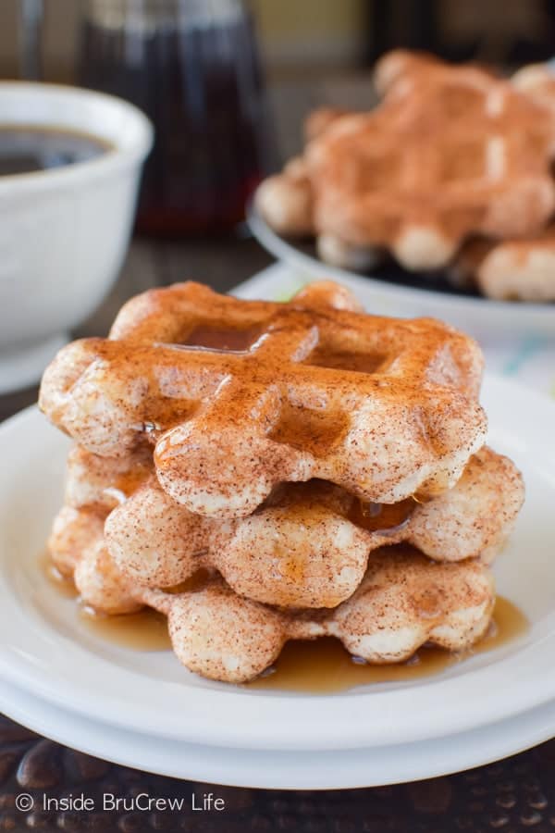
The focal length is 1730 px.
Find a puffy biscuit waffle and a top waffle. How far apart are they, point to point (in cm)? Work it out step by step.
Puffy biscuit waffle: pixel (256, 626), depth ≈ 36.7 cm
Top waffle: pixel (273, 394), depth ≈ 37.0 cm
Gap in the image plane ≈ 4.9 cm
Depth gap = 37.0 - 36.7 = 0.3 cm
Distance = √(gap in the image plane² + depth gap²) = √(4.9² + 0.3²) = 4.9 cm
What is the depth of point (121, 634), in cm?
38.0
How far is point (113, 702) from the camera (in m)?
0.34
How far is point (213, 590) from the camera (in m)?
0.38
